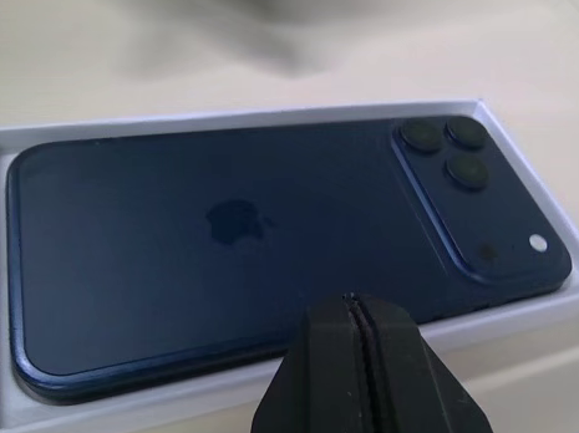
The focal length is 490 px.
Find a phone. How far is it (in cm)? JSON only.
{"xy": [428, 202], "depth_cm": 15.8}
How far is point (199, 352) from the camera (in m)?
0.12
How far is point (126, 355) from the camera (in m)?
0.12
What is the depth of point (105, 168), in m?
0.14
